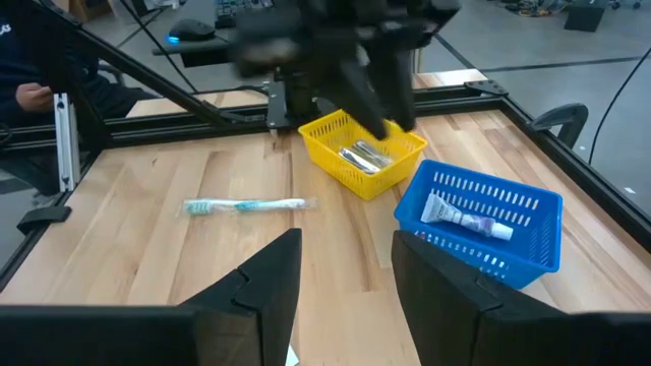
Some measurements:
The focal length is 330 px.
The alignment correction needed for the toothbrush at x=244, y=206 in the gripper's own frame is 0.114 m to the left and 0.125 m down.
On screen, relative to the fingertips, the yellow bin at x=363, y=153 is higher.
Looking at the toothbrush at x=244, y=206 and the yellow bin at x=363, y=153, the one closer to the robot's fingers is the toothbrush.
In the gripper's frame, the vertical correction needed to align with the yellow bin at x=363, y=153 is 0.076 m down.
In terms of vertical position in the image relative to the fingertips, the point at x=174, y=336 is further down.
